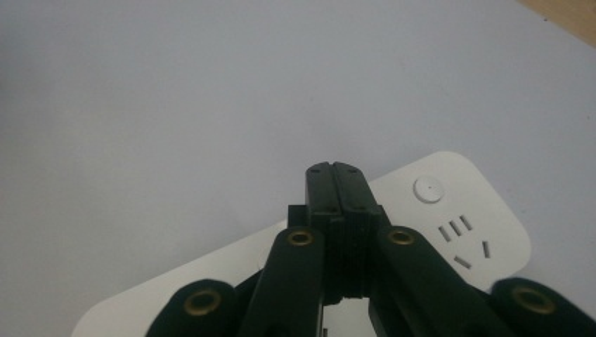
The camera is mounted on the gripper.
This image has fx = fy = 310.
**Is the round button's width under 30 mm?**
yes

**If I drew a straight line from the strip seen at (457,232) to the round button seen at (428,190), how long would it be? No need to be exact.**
23 mm

